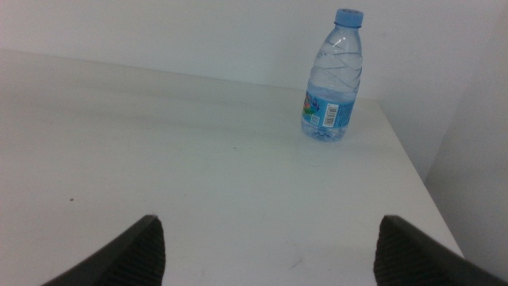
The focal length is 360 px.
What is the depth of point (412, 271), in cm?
9.5
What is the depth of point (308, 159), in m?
0.451
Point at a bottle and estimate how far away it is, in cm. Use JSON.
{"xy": [334, 79], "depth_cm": 44.8}
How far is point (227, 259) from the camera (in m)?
0.300
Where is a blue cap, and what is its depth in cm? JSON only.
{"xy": [348, 17], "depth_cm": 42.2}
